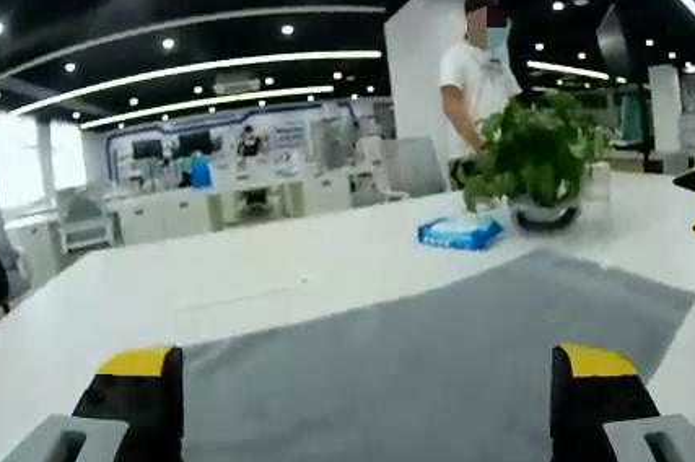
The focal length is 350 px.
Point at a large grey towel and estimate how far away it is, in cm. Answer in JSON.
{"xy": [363, 436], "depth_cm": 23.6}
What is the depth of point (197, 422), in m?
0.250
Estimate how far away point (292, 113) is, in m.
5.588
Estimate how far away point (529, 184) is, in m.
0.644
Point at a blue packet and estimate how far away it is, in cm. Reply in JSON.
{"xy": [464, 233], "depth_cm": 67.8}
